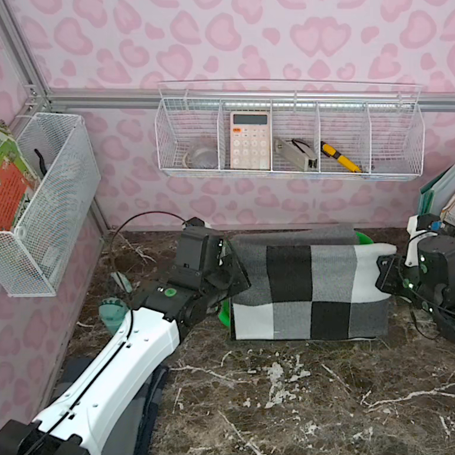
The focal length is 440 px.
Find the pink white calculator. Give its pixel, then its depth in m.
(245, 153), 0.970 m
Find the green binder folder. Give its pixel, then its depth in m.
(439, 189), 0.860 m
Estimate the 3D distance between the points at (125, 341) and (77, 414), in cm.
9.4
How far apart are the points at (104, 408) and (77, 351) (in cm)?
62.1
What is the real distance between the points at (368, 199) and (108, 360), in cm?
87.1
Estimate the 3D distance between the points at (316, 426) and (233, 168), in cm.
57.4
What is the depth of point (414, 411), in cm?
89.9
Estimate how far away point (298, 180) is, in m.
1.162
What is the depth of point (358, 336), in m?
0.902
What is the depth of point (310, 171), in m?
0.926
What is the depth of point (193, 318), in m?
0.587
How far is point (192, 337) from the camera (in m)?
1.014
